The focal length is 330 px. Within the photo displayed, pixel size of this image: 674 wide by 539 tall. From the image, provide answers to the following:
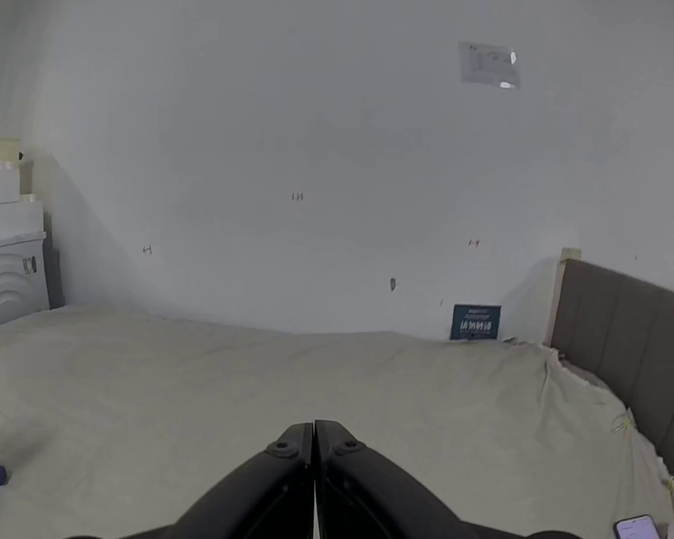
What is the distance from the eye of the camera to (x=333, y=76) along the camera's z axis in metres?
1.04

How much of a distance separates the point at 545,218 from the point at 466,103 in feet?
1.58

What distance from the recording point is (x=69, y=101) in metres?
1.17

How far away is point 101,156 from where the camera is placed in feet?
3.92

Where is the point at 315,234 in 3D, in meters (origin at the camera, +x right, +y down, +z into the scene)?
(-0.072, -0.121, 1.139)

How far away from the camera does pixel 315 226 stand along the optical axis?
3.721 feet

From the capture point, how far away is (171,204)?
118.8 cm

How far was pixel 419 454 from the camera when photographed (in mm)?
518

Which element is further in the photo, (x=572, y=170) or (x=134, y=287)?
(x=134, y=287)

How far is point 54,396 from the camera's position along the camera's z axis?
548 millimetres

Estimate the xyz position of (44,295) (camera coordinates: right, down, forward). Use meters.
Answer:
(-1.386, 0.115, 1.182)

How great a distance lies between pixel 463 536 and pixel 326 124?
1.16 m

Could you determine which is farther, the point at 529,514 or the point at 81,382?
the point at 81,382

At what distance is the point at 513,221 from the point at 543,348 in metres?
0.44

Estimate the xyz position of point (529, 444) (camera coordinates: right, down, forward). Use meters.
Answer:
(0.367, 0.324, 0.508)

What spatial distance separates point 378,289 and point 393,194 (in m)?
0.33

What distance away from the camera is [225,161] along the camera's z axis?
1134 mm

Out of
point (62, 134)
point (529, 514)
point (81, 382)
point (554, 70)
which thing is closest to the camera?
point (529, 514)

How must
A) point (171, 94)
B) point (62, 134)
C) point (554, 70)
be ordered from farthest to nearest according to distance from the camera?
point (62, 134) > point (171, 94) > point (554, 70)

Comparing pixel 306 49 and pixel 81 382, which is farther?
pixel 306 49

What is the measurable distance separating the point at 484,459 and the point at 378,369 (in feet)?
1.33

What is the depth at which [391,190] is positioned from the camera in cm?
108.6

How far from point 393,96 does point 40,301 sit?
68.84 inches
